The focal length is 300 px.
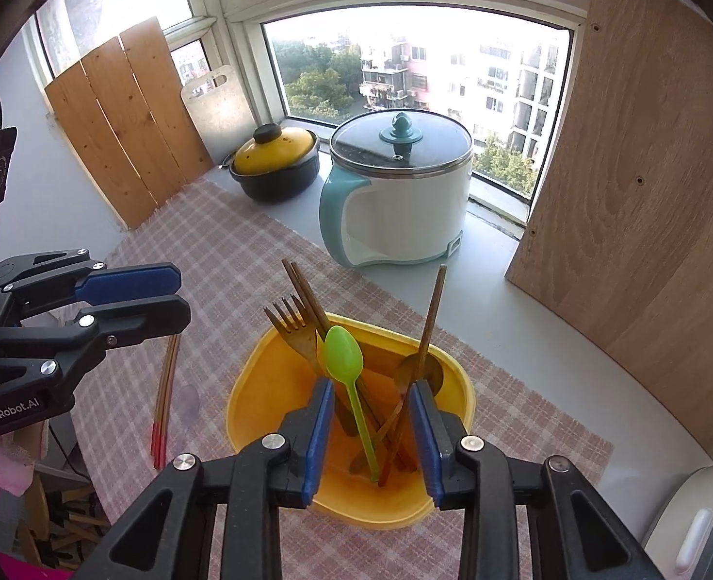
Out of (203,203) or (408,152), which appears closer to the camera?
(408,152)

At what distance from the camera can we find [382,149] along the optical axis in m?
0.297

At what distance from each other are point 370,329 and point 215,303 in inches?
11.71

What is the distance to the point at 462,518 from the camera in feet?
0.698

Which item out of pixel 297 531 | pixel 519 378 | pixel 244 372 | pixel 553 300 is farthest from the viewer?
pixel 553 300

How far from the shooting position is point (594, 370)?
27.1 centimetres

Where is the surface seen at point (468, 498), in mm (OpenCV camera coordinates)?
(29, 53, 59)

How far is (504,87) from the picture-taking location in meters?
0.303

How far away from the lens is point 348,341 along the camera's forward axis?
0.188 meters

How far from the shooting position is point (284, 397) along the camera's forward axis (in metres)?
0.224

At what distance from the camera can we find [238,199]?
532mm

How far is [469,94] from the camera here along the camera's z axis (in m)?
0.351

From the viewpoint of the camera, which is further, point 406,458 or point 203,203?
point 203,203

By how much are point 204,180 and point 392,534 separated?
0.745 meters

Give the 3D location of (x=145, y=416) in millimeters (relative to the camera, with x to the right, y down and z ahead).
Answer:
(-297, 169, 311)

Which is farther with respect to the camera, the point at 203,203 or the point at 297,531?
the point at 203,203

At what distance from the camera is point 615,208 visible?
0.650ft

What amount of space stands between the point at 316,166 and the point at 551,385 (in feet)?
1.606

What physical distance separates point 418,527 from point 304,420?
9.30 inches

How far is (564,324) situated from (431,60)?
42.6 cm

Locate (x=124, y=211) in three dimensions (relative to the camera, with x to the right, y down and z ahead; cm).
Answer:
(-54.1, -19.2, 52.2)

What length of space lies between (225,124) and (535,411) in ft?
2.685

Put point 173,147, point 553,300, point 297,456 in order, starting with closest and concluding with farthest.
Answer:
point 297,456
point 553,300
point 173,147
